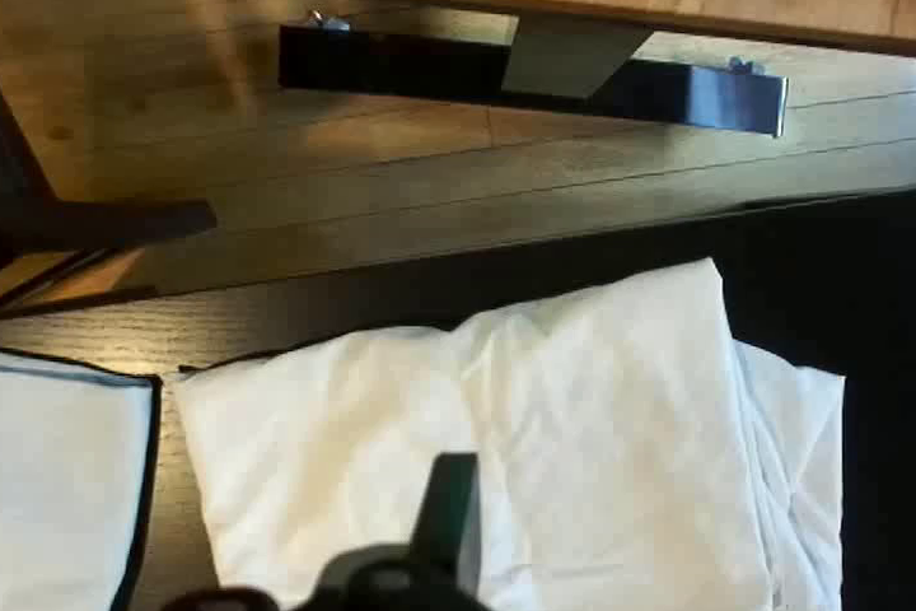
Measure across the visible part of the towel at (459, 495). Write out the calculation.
True size ~ 38.7 cm
Edge pixels: (204, 514), (840, 468)
Size in the image = sqrt((840 - 204)**2 + (514 - 468)**2) = 638 px
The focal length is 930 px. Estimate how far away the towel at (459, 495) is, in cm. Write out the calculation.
Depth = focal length * true size / size in the image = 930 * 38.7 / 638 = 56.4 cm
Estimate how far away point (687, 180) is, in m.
1.34
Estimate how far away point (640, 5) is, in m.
0.56
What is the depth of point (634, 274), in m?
0.55
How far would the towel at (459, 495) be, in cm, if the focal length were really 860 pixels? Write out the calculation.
Depth = focal length * true size / size in the image = 860 * 38.7 / 638 = 52.2 cm
